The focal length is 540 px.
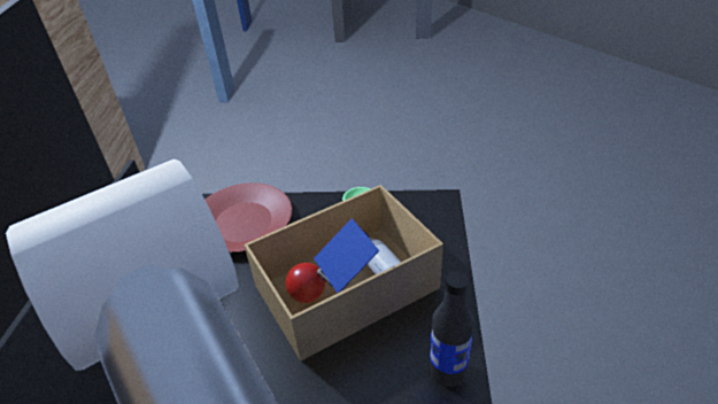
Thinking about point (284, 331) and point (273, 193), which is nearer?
point (284, 331)

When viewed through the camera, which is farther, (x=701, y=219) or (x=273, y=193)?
(x=701, y=219)

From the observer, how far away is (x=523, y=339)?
5.817 ft

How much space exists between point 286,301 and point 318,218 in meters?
0.17

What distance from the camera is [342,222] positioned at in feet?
3.56

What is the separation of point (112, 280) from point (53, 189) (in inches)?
35.25

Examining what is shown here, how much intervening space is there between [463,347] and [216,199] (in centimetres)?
69.0

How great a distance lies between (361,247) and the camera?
94.7 cm

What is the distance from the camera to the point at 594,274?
77.15 inches

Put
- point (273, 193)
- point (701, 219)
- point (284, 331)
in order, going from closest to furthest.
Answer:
1. point (284, 331)
2. point (273, 193)
3. point (701, 219)

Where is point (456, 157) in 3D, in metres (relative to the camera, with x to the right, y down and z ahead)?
(0.444, -0.202, 2.515)

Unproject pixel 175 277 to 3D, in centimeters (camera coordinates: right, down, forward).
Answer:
(-10.8, 4.4, 30.7)

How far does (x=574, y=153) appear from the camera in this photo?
98.04 inches

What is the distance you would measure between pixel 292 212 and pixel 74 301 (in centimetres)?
93.5

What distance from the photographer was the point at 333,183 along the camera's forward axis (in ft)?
7.96

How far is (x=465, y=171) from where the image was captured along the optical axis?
2.44 meters

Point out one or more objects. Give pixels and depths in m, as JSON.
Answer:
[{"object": "tile", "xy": [346, 255], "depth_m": 0.959}, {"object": "plate", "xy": [248, 212], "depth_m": 1.223}]

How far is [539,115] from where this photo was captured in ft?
8.97
